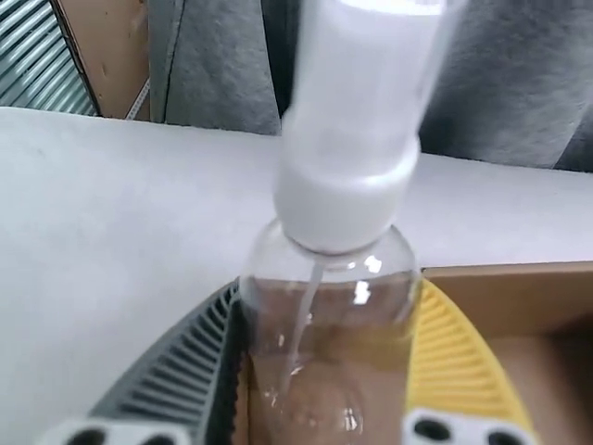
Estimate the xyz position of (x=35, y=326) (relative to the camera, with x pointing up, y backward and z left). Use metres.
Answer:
(-0.044, -0.180, 0.113)

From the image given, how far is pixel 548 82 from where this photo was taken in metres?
0.262

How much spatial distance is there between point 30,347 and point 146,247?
64 millimetres

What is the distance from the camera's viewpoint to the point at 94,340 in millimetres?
176

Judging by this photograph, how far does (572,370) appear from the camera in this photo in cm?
17.8

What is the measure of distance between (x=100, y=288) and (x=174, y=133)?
11.7 cm

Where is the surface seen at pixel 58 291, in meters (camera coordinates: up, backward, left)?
(-0.031, -0.192, 0.109)

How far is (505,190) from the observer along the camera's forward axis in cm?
23.0

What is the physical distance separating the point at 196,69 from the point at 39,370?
0.693 feet

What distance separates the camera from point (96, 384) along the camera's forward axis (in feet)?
0.539

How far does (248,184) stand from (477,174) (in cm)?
13.0

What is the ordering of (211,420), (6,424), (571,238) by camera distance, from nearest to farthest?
1. (211,420)
2. (6,424)
3. (571,238)

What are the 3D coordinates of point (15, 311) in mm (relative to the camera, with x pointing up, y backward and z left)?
(-39, -185, 125)

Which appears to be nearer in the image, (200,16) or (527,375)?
(527,375)

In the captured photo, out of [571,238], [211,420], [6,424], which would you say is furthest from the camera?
[571,238]

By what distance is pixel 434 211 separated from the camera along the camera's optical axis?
8.65 inches

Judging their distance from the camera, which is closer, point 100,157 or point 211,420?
point 211,420

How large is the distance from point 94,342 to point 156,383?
106 mm

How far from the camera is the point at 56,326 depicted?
0.181 m

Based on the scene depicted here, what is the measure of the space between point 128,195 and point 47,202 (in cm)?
4.2

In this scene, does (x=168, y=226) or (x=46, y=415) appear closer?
(x=46, y=415)

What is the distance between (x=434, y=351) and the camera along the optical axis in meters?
0.096

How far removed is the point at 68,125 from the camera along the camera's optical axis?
0.272m
